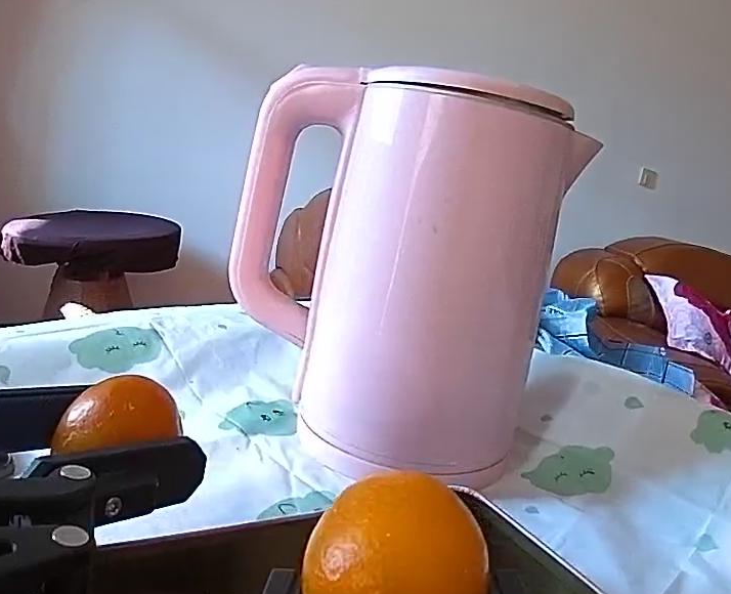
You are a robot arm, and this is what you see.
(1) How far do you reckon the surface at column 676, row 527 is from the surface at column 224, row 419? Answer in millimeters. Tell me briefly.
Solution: Best guess: 287 millimetres.
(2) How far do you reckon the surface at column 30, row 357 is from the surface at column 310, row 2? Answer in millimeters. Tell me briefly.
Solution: Best guess: 2239 millimetres.
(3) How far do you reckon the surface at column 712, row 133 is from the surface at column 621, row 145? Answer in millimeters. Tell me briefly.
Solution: Best guess: 577 millimetres.
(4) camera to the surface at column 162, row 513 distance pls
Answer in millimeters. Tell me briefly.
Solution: The surface at column 162, row 513 sits about 275 millimetres away.
